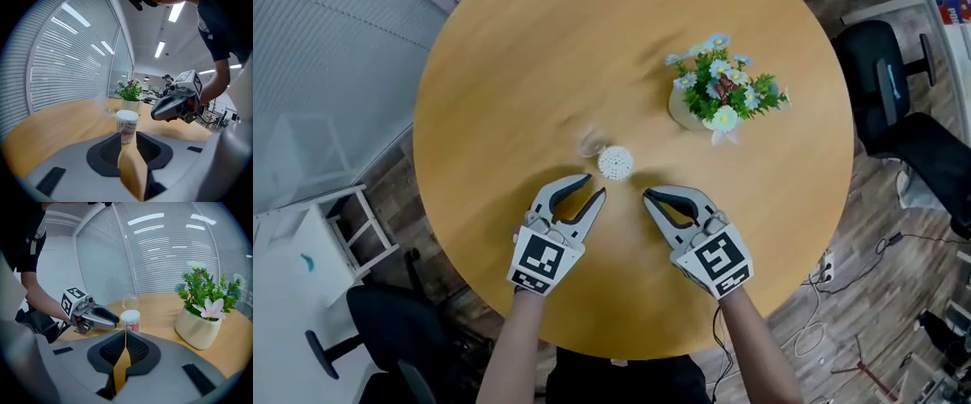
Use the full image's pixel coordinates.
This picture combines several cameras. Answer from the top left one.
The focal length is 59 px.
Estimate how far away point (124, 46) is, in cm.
142.7
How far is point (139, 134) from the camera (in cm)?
9.8
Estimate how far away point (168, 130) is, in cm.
20.0
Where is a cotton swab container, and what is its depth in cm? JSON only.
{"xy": [126, 126], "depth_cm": 12.3}
